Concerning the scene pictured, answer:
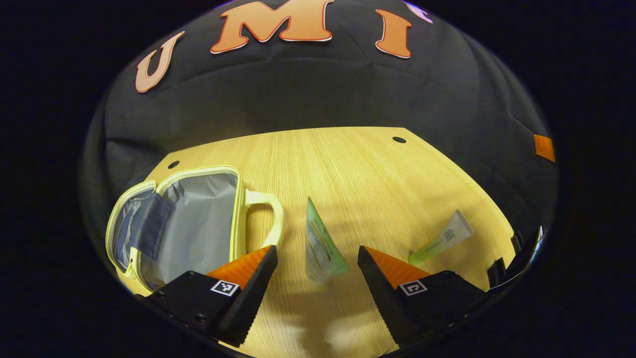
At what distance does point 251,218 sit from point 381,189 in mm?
270

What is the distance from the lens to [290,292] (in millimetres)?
167

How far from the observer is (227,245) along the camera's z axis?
215 mm

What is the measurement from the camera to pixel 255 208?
28.1 cm

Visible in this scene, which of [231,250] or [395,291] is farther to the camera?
[231,250]

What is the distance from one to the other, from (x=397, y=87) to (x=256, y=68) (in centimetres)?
51.1

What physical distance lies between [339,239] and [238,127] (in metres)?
0.534

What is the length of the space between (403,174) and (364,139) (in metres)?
0.211

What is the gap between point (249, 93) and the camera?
0.404 metres

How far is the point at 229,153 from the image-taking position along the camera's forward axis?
0.448 metres

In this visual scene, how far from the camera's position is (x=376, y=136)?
0.526 meters

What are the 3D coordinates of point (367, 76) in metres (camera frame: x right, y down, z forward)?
(0.174, -0.417, 0.417)

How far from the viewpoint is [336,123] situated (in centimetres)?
55.6

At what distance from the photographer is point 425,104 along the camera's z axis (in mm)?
516

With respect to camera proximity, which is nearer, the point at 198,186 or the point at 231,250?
the point at 231,250

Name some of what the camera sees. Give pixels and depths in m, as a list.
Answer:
- suitcase [189, 219]: 0.243 m

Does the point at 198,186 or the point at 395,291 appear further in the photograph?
the point at 198,186

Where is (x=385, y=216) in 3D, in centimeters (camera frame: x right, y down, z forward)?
(12.6, 7.1, 26.9)
